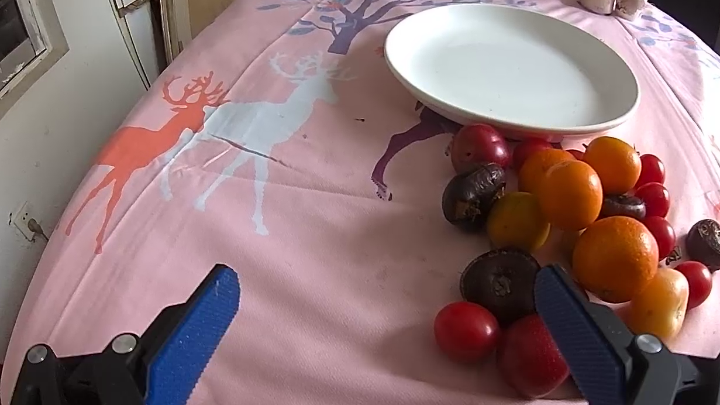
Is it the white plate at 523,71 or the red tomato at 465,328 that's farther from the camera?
the white plate

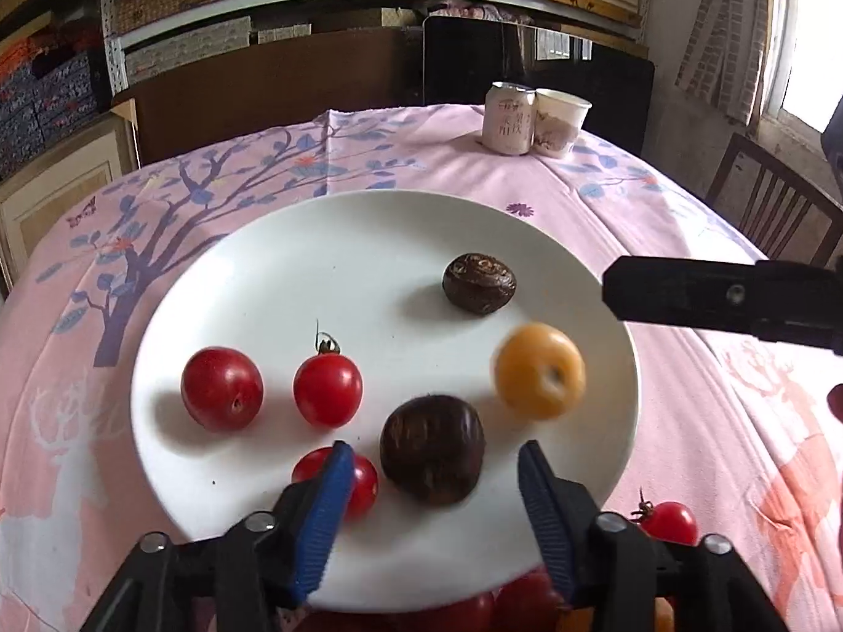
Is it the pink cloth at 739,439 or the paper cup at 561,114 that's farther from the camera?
the paper cup

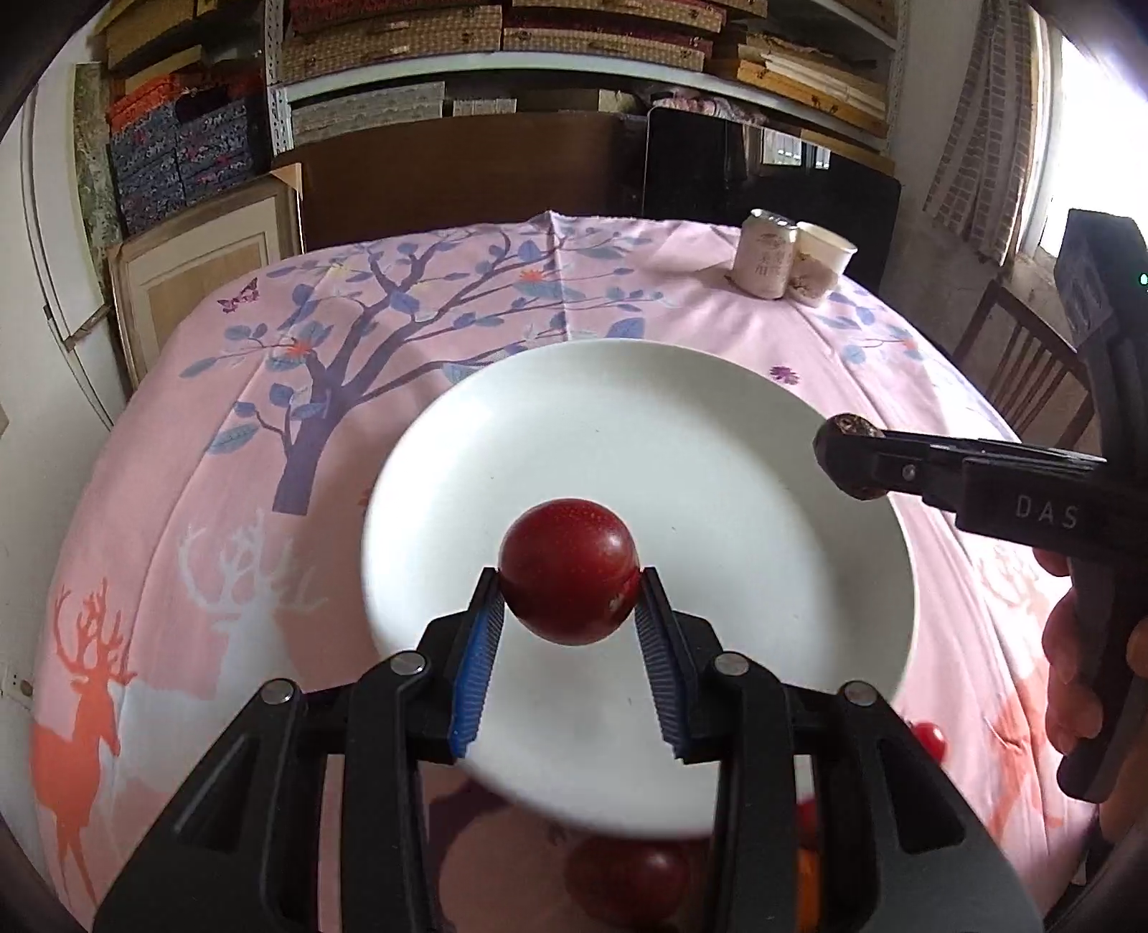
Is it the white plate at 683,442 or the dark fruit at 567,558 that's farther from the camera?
the white plate

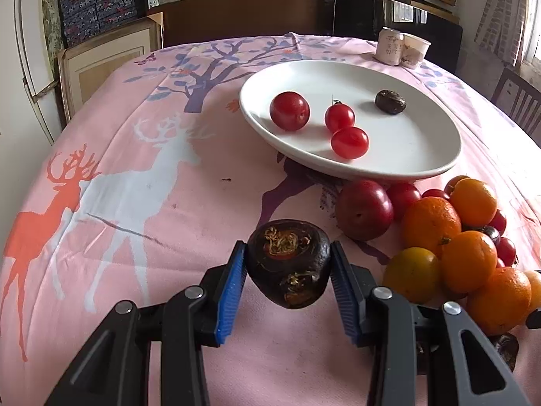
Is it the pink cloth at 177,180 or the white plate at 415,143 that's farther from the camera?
the white plate

